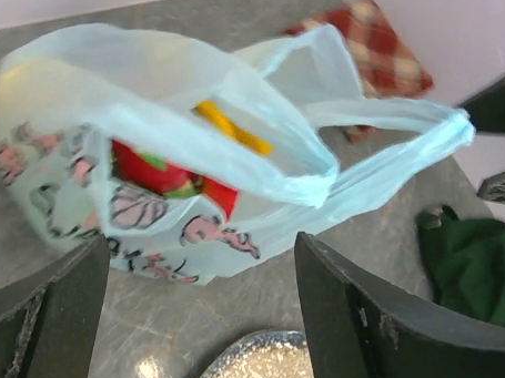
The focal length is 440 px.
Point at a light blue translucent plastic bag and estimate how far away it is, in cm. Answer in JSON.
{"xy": [269, 91], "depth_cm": 29.5}
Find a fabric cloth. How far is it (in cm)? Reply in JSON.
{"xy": [483, 271], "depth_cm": 57.5}
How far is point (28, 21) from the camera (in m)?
0.51
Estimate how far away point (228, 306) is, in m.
0.48
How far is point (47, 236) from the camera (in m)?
0.37
